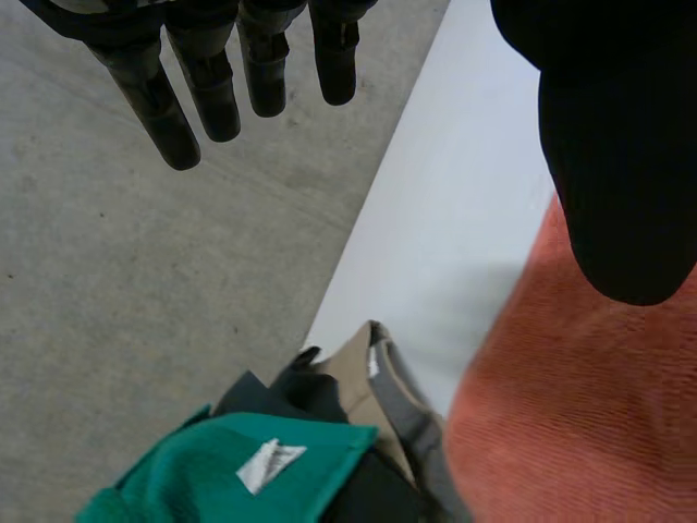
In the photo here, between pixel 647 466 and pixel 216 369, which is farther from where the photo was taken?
pixel 216 369

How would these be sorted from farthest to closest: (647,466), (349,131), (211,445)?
1. (349,131)
2. (211,445)
3. (647,466)

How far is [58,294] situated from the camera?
1.731 ft

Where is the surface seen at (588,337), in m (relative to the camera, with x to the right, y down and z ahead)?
(0.120, 0.036, 0.213)

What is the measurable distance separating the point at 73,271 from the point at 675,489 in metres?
0.605

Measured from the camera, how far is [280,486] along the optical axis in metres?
0.238

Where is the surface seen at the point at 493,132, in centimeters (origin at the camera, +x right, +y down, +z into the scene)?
(13.2, -12.2, 39.0)

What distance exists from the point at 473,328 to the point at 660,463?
5.65 inches

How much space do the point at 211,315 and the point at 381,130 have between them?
0.385m

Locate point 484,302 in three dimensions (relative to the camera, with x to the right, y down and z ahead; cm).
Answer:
(9.5, 2.6, 30.2)

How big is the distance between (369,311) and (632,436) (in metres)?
0.311

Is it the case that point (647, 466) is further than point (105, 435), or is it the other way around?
point (105, 435)

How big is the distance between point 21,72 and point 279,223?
35.9 centimetres

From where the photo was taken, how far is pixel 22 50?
512mm

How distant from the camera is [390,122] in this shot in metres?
0.687

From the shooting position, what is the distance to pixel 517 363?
0.241 metres

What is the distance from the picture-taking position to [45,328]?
0.523 metres

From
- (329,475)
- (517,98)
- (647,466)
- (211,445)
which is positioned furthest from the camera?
(517,98)

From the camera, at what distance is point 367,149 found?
2.211 ft

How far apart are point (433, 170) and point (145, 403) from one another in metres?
0.474

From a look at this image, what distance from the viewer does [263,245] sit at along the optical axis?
61.8 cm

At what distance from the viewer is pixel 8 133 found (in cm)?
50.8

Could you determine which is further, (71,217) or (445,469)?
(71,217)
